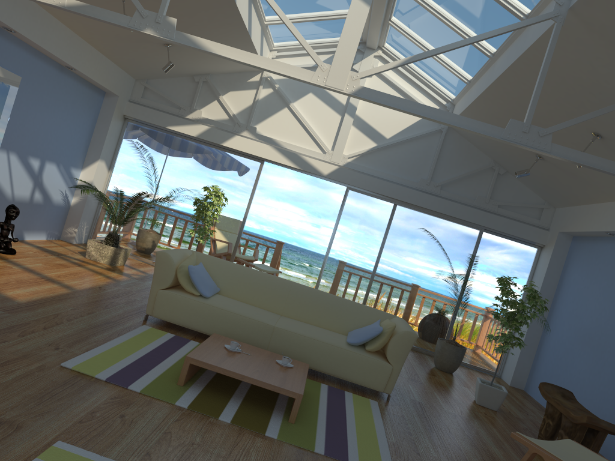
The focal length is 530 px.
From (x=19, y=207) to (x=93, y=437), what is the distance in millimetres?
4786

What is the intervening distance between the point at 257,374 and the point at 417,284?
15.0 ft

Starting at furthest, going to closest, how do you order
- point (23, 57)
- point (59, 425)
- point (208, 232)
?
point (208, 232) → point (23, 57) → point (59, 425)

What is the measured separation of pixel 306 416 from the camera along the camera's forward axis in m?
3.62

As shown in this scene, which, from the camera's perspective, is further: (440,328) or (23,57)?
(440,328)

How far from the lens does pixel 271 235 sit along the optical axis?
47.1ft

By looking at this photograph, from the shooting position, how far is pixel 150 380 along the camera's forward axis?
3.38 meters

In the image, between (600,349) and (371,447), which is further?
(600,349)

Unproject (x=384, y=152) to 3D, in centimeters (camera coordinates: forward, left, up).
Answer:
(777, -113, 113)

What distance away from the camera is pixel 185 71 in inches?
303

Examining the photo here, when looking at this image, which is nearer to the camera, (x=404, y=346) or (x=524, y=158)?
(x=404, y=346)

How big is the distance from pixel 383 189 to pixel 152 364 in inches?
188

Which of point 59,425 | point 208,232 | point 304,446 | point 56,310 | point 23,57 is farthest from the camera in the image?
point 208,232

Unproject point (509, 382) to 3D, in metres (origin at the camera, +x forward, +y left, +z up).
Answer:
(7.29, -2.77, -2.08)

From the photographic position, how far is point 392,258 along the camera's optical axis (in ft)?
25.3

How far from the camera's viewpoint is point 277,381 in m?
3.52

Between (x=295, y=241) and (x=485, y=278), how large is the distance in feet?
24.0

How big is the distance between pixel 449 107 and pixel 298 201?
7158 mm

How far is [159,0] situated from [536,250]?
5.91 m

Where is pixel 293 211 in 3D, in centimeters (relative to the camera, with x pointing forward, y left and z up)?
(1438, 36, 51)

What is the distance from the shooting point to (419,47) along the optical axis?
6.78 metres

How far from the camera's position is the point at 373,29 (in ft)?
23.0

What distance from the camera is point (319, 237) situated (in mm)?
14386
